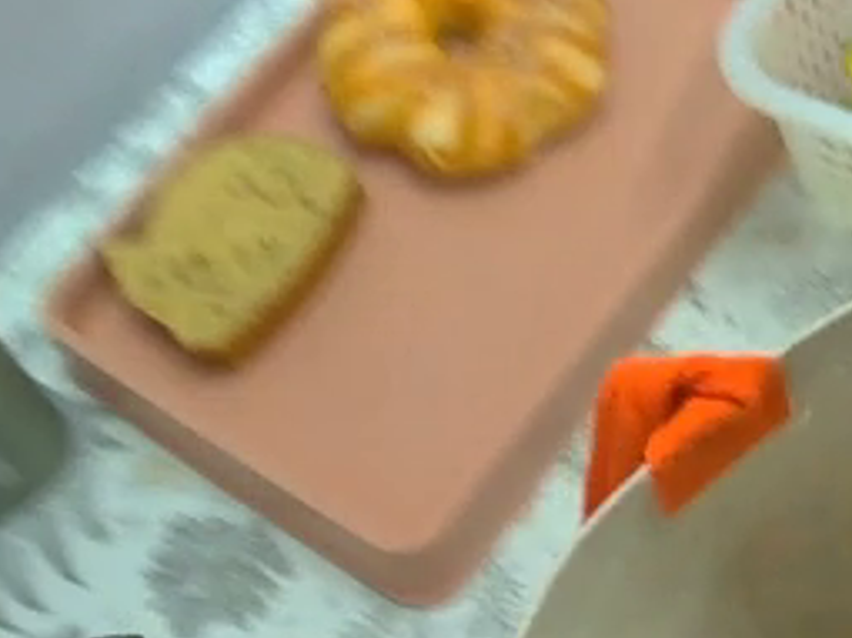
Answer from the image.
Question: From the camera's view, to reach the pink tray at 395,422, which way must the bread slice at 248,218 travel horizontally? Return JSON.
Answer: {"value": "right"}

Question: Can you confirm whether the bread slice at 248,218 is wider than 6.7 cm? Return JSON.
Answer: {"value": true}

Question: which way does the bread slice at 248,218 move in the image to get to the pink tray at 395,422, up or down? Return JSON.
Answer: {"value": "down"}

